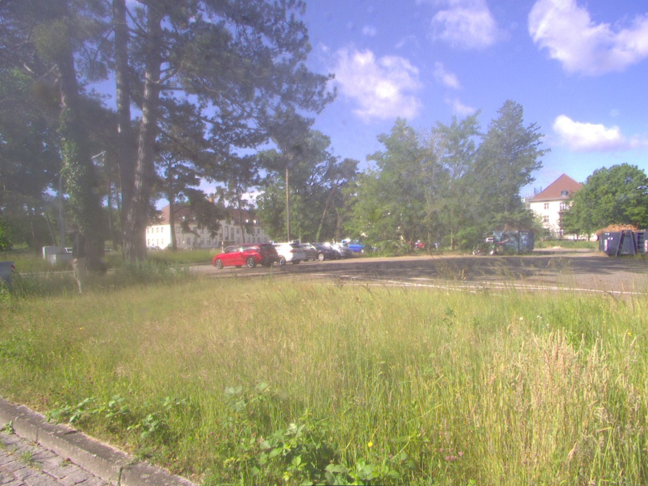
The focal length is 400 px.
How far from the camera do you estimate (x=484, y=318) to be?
4914 mm

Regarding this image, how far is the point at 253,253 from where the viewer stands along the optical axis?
2351cm

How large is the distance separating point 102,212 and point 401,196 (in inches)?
999

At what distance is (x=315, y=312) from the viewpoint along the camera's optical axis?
19.7ft

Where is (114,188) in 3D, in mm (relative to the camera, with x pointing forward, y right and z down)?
(68678, -35164, -8843)

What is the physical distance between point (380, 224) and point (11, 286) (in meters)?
22.8

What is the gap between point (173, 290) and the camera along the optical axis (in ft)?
31.6

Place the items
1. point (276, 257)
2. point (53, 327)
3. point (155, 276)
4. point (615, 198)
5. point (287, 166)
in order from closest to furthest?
point (53, 327) → point (155, 276) → point (287, 166) → point (276, 257) → point (615, 198)

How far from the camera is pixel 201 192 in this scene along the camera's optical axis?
1720 inches

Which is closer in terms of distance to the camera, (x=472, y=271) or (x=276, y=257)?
(x=472, y=271)

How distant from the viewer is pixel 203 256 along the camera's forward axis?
35.7 meters

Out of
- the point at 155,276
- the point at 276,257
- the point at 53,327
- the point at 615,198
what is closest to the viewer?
the point at 53,327

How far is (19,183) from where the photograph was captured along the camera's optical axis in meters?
36.2

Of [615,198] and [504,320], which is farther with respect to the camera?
[615,198]

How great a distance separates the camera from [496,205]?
2954cm

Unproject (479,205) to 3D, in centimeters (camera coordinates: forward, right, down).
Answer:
(3008, 1197, -275)

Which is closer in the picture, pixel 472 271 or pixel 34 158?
pixel 472 271

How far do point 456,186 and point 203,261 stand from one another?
71.8 ft

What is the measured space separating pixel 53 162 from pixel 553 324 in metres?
43.3

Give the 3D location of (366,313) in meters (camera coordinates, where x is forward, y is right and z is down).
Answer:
(5.19, 0.56, 0.89)

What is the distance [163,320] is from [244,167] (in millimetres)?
12591

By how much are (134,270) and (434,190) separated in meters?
25.2

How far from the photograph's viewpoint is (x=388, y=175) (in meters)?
30.5
